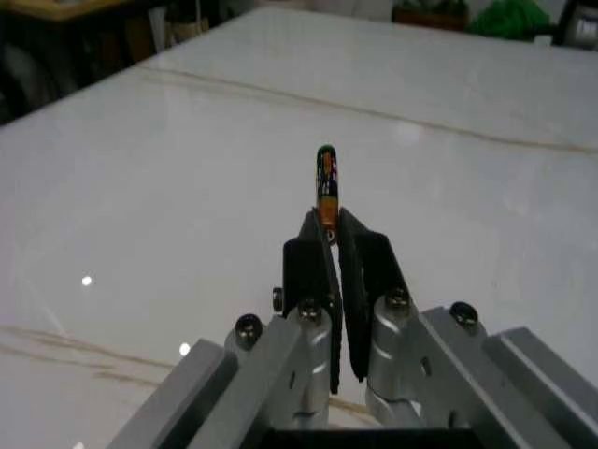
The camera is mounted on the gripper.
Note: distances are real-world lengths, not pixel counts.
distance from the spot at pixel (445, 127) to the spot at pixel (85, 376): 36cm
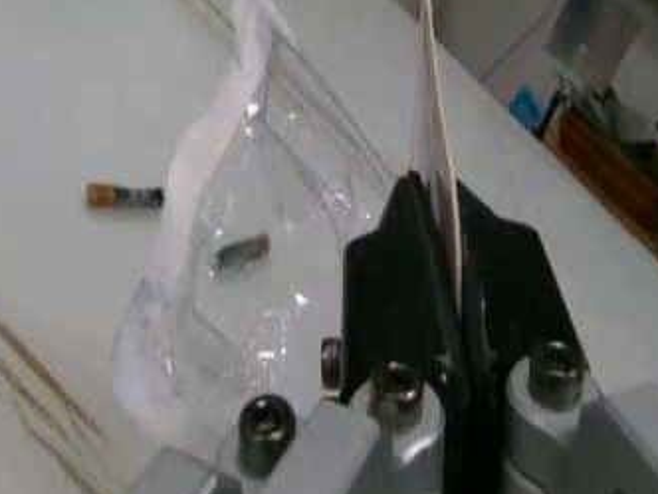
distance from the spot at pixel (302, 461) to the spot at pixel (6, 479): 20cm
